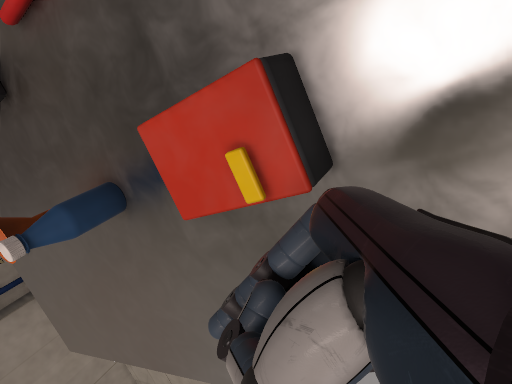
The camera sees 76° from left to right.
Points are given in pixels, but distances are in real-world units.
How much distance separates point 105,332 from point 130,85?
63.3 centimetres

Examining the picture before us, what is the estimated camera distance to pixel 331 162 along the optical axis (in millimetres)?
298

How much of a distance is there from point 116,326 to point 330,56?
0.72 metres

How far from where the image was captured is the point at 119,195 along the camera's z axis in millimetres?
492

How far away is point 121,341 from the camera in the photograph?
0.75 meters

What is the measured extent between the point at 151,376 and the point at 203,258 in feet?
10.75

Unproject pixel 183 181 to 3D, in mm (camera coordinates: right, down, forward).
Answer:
(-72, -10, 328)

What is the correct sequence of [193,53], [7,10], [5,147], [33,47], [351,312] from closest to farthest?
[351,312] < [193,53] < [7,10] < [33,47] < [5,147]

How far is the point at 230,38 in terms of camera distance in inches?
12.11

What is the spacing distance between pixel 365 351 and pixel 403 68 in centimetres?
23.4

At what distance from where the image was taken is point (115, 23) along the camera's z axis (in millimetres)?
371

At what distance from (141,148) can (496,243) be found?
43.0cm

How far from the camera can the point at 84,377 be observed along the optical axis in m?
3.05

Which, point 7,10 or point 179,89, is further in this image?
point 7,10

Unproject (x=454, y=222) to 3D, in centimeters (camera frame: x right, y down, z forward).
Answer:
(4.6, 0.7, 7.6)

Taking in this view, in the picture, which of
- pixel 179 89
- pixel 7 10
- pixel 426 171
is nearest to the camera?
pixel 426 171

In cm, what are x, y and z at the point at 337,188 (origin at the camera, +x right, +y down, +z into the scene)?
(2.8, -0.1, 11.3)

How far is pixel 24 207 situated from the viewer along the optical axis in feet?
2.35

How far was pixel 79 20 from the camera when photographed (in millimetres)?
398

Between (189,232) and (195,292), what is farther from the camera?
(195,292)

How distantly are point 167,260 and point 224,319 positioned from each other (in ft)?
1.33

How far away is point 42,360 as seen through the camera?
9.270 feet

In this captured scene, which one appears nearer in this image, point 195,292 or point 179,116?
point 179,116
